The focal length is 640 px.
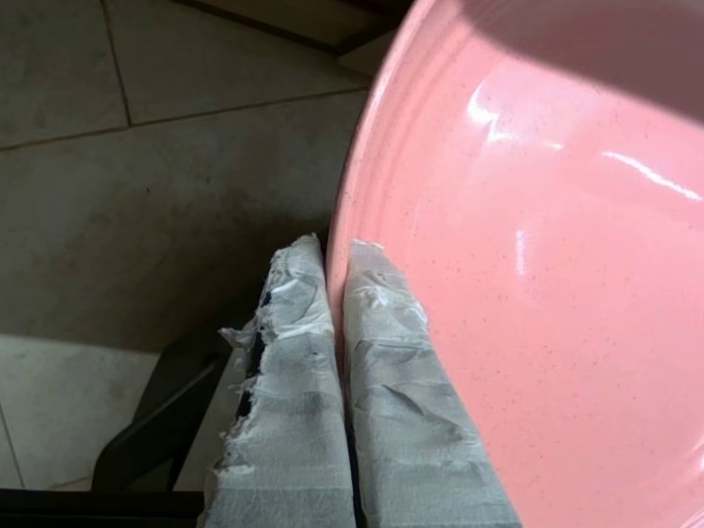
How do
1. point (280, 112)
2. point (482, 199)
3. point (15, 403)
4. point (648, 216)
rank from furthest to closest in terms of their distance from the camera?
point (280, 112), point (15, 403), point (648, 216), point (482, 199)

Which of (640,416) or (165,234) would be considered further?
(165,234)

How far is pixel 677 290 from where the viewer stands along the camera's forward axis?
0.189m

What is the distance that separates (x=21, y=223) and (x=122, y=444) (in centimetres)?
27.2

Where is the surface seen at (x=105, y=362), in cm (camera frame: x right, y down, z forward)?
(-24.9, 9.9, 62.3)

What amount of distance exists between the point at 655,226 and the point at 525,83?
2.23 inches

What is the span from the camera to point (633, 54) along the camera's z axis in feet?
0.561

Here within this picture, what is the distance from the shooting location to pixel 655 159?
18.0 cm

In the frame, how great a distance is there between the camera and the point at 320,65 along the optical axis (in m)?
0.702

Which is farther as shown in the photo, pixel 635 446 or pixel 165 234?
pixel 165 234

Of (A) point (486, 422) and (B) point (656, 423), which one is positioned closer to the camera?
(A) point (486, 422)

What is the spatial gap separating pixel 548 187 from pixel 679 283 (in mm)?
52

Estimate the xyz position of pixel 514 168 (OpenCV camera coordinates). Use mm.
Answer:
(39, -23, 164)

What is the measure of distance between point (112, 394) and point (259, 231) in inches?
8.95

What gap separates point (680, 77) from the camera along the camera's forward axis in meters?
0.178

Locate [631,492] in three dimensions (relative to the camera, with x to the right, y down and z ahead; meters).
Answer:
(0.078, 0.065, 0.187)

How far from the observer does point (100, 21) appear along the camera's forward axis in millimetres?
602

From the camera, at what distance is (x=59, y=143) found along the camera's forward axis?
23.31 inches

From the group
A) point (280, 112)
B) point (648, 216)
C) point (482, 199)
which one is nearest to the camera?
point (482, 199)

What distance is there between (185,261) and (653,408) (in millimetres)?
530

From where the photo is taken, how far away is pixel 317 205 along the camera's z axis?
712 millimetres

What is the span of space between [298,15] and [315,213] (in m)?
0.202

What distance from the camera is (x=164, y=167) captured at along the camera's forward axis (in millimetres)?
636
